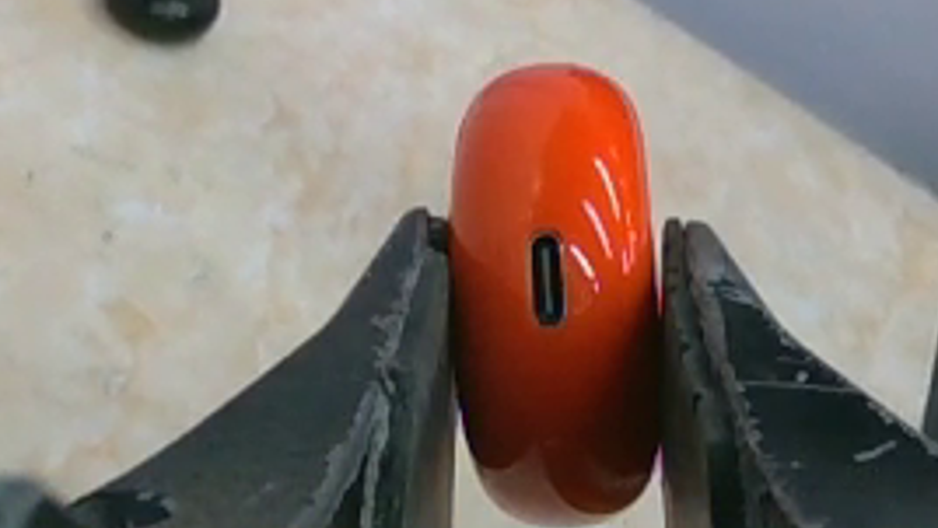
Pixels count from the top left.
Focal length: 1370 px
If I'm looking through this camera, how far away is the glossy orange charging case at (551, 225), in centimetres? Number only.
12.9

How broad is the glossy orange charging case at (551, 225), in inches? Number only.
0.8

